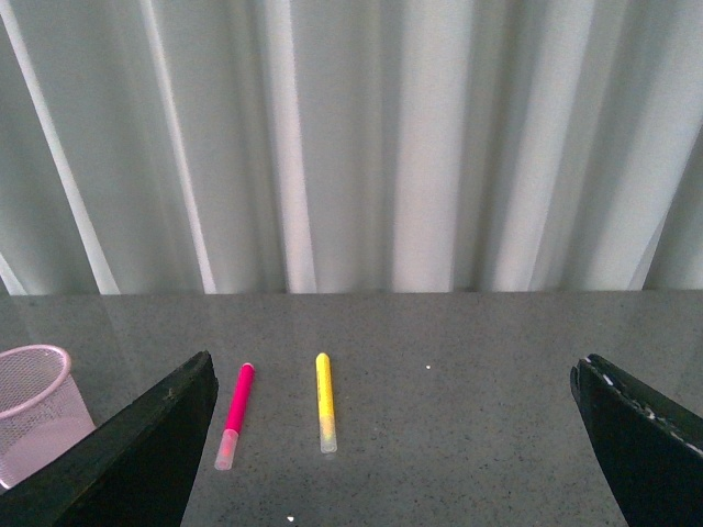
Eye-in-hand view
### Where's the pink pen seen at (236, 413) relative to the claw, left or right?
Should be left.

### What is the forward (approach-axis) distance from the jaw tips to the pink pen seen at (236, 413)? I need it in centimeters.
The pink pen seen at (236, 413) is 23.7 cm ahead.

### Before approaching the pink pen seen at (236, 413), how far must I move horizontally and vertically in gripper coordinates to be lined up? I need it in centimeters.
To center the pink pen seen at (236, 413) on the tool axis, the gripper moves 12.7 cm left and 28.3 cm down.

